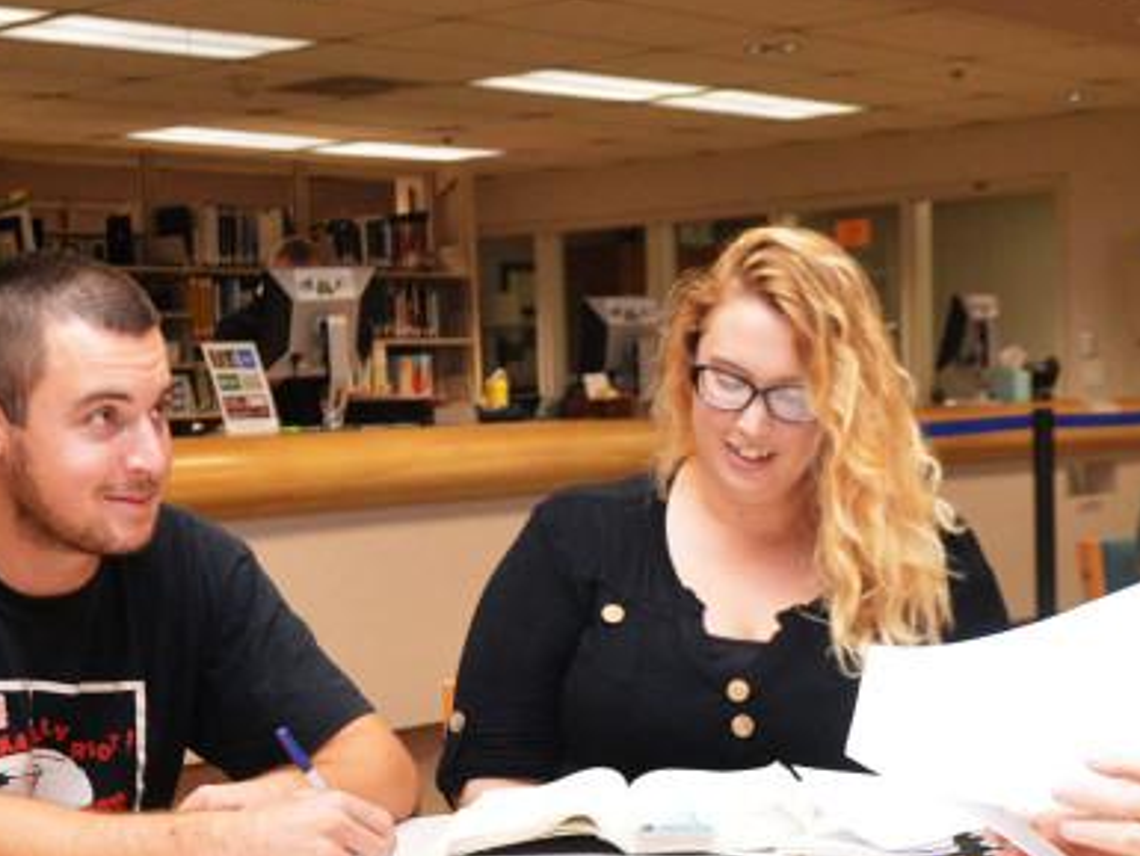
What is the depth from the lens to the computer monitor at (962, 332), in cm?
935.2
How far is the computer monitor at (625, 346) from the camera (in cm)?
612.1
